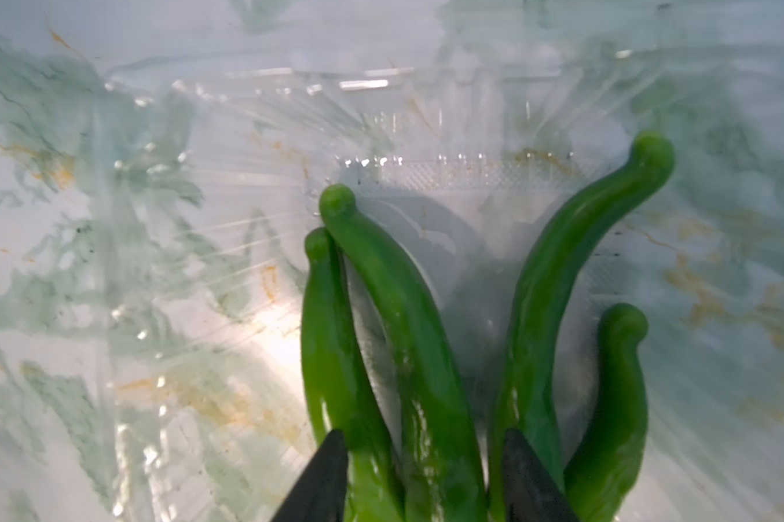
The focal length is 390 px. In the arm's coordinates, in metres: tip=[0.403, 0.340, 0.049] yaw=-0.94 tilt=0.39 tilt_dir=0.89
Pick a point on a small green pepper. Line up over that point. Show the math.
Small green pepper: at (586, 217)
Where the gripper would land: (413, 446)
Offset right in the image ≈ 0.045 m
Offset up in the image ≈ 0.054 m
Image right, in the arm's axes = (cos(yaw), sin(yaw)) = (cos(-0.94), sin(-0.94)) = (0.590, -0.808)
Image up, in the arm's axes = (-sin(yaw), cos(yaw)) = (0.808, 0.590)
Move = offset right · image right + offset up · image up = 0.045 · (0.590, -0.808) + 0.054 · (0.808, 0.590) = (0.070, -0.005) m
Target = tip + move = (0.403, 0.340) + (0.070, -0.005) = (0.473, 0.335) m
Distance to move = √(0.070² + (-0.005)²) = 0.070 m
Already lined up (within 0.02 m)? 0.070 ≥ 0.02, so no
